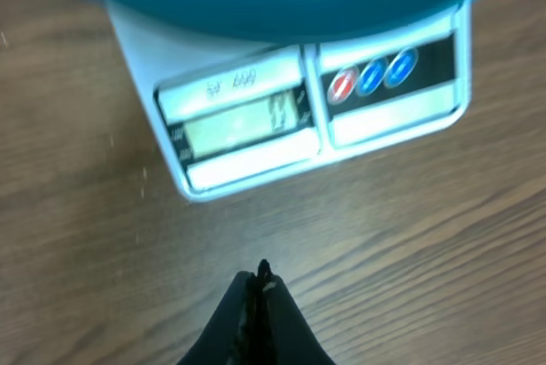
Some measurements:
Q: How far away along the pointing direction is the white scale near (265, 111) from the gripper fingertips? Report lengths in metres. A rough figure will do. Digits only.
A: 0.09
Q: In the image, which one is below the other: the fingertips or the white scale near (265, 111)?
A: the fingertips
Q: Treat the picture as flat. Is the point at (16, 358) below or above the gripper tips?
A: below
